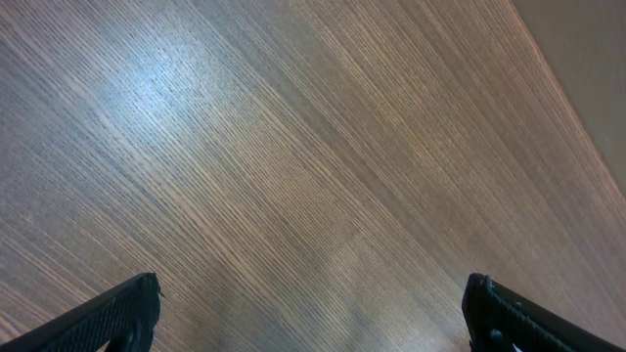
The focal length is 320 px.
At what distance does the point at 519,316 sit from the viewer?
7.0 cm

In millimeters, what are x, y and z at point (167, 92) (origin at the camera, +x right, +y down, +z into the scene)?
(-110, -64, 239)

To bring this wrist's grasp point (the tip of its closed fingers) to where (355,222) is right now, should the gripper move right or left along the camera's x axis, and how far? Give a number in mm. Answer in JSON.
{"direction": "right", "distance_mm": 38}

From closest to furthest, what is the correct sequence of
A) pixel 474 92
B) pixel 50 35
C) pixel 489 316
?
pixel 489 316, pixel 50 35, pixel 474 92

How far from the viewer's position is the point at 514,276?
0.33 meters

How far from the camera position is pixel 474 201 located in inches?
12.48

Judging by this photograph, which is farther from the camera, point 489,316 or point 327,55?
point 327,55

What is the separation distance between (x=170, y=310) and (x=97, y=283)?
5.5 centimetres

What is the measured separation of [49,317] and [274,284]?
0.16 meters

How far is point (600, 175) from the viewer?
36.6cm

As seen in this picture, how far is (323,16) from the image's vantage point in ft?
0.90

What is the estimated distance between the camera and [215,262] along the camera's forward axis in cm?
24.8

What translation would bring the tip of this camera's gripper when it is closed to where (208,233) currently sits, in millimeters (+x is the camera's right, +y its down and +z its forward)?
(-81, 10, 151)

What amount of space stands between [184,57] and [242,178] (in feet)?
0.34

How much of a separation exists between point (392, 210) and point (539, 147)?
0.19m

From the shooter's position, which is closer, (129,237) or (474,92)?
(129,237)

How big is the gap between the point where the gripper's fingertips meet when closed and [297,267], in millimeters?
177

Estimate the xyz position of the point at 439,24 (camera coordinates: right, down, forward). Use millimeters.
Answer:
(123, -148, 308)

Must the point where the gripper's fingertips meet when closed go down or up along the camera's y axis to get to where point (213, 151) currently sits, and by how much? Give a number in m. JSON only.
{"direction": "up", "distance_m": 0.054}

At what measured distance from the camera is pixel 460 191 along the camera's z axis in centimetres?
31.2

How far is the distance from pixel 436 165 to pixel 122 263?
27.8cm

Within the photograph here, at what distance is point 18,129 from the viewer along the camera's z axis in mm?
213

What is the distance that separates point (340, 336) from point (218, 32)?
0.899 feet

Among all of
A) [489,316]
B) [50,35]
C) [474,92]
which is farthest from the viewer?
[474,92]

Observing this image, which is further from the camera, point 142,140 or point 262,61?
point 262,61

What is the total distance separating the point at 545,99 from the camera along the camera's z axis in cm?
34.4

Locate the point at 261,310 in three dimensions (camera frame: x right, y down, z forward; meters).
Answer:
(-0.042, 0.109, 0.257)
